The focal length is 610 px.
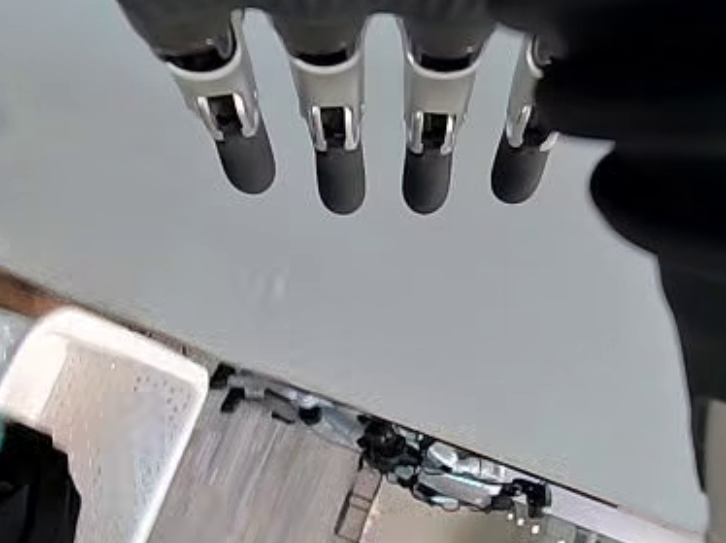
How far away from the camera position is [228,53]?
10.9cm

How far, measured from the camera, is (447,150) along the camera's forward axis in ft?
0.549

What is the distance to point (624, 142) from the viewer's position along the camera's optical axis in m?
0.061

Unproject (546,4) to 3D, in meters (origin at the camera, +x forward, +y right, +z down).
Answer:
(0.058, 0.017, -0.025)

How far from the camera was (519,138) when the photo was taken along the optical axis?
151mm

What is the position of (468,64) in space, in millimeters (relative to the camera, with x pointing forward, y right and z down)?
(132, 23, -43)

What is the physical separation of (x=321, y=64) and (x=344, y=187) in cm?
5.6

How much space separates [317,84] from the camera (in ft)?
0.456

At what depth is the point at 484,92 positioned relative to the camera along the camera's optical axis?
0.257m

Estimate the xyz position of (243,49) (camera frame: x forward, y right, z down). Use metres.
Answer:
(0.113, -0.020, -0.038)

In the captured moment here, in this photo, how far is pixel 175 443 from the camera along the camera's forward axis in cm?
68.9

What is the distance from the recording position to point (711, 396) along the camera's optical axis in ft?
0.245

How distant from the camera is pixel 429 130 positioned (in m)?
0.157
